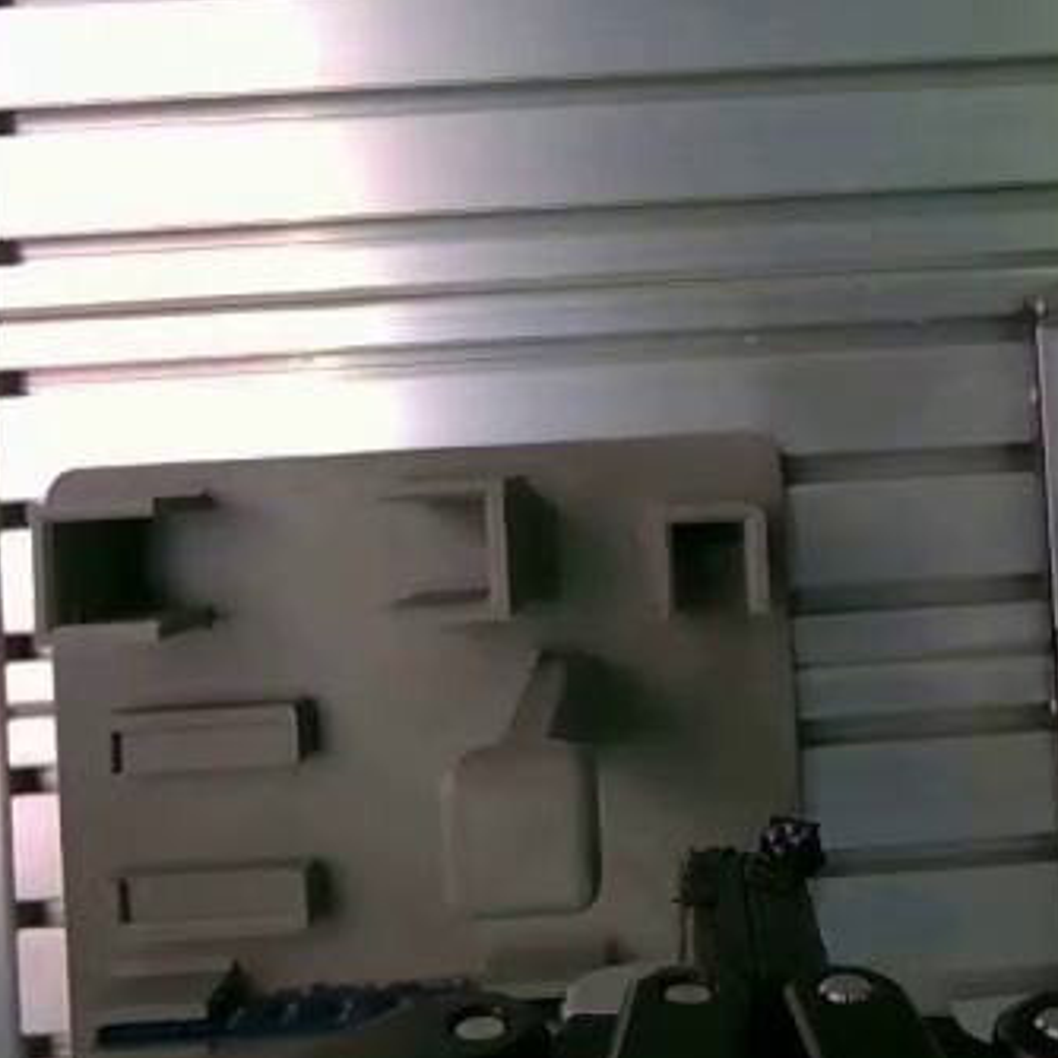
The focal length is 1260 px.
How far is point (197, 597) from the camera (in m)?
0.371
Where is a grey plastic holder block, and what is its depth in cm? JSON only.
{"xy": [483, 682], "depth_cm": 37.1}
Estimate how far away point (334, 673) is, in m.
0.370
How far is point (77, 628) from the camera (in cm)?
33.3
